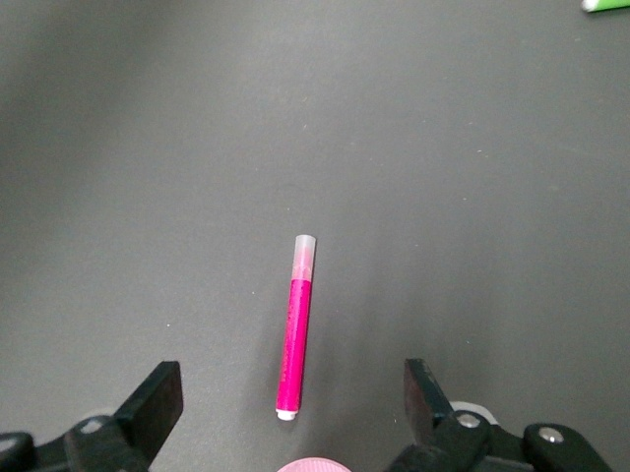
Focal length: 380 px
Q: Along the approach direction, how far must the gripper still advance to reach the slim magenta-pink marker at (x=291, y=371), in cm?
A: Projected onto the approach axis, the distance from the fingertips to the slim magenta-pink marker at (x=291, y=371) comes to 10.5 centimetres.
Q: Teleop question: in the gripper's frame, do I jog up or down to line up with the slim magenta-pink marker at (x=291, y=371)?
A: To aim directly at the slim magenta-pink marker at (x=291, y=371), the end effector must shift, in its own frame, down.
